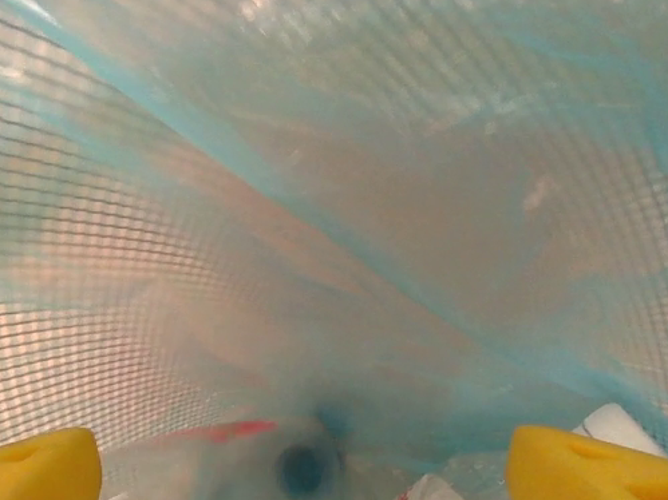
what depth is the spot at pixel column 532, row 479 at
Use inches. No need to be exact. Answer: About 3 inches from the camera.
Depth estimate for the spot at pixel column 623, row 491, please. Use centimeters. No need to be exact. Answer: I'd estimate 7 centimeters.
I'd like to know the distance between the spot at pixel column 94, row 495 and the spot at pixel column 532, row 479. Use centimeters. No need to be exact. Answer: Somewhere around 7 centimeters.
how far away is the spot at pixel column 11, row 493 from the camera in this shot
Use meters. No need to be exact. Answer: Roughly 0.07 meters.
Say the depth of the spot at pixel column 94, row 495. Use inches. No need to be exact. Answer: Approximately 4 inches.
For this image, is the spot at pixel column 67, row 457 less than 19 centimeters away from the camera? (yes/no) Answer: Yes
